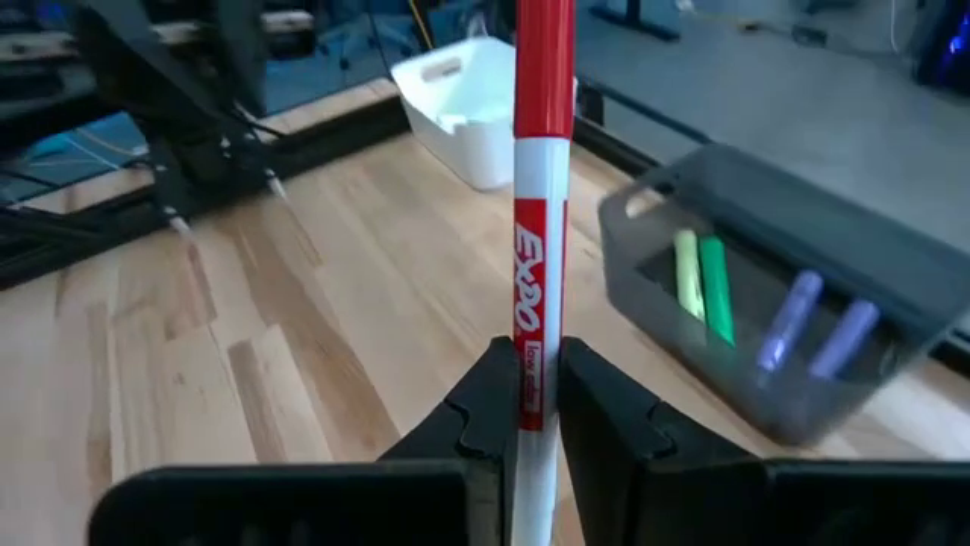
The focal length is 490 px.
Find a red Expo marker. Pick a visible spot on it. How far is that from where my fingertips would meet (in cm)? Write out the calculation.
Where the fingertips would meet: at (542, 358), depth ≈ 10.9 cm
Red Expo marker: at (541, 167), depth ≈ 9.7 cm
Forward = object depth - fingertip depth = 9.7 - 10.9 = -1.2 cm
Right of the fingertips ≈ -0.1 cm
Down from the fingertips ≈ -3.9 cm
Total distance = sqrt(forward^2 + right^2 + down^2) = sqrt((-1.2)^2 + (-0.1)^2 + (-3.9)^2) = 4.1 cm
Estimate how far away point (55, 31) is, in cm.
24.9
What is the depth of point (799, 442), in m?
0.287
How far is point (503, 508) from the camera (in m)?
0.070
